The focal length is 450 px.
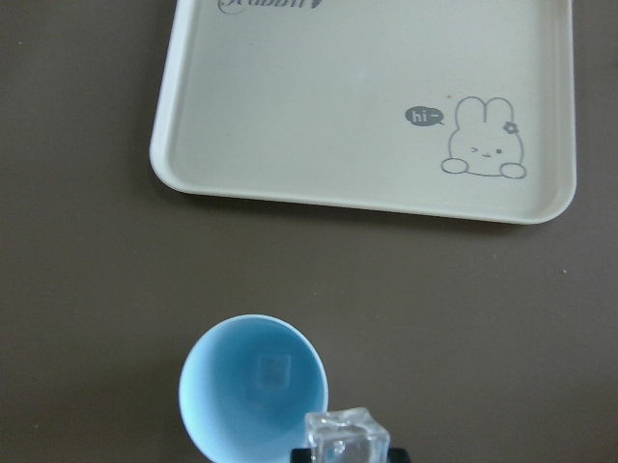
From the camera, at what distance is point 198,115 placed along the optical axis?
13.85 inches

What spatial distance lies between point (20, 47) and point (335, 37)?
268 millimetres

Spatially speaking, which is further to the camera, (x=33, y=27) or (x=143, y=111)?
(x=33, y=27)

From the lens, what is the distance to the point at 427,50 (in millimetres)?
348

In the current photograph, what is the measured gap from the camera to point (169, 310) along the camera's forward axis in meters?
0.32

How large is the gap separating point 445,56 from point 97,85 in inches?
11.06

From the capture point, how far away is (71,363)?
0.32m

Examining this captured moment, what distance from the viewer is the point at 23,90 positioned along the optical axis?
14.57 inches

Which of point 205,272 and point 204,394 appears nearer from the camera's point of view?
point 204,394

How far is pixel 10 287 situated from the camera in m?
0.34

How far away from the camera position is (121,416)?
0.31m

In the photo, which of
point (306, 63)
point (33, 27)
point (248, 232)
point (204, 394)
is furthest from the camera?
point (33, 27)

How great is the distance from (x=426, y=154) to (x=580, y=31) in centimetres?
15.8

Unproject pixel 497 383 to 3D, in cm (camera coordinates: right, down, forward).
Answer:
(12.4, 10.2, 29.5)

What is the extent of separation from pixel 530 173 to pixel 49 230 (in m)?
0.36

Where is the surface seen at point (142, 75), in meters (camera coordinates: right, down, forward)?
(-0.137, -0.126, 0.364)

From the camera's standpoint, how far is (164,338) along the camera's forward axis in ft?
1.04

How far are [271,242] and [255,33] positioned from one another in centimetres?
17.4

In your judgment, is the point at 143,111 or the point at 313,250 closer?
the point at 313,250

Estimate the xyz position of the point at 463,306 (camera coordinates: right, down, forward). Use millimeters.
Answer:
(105, 53, 307)

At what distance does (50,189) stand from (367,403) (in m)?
0.29

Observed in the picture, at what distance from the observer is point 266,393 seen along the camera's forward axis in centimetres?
29.9

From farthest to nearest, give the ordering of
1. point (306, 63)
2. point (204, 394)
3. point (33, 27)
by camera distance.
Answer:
1. point (33, 27)
2. point (306, 63)
3. point (204, 394)
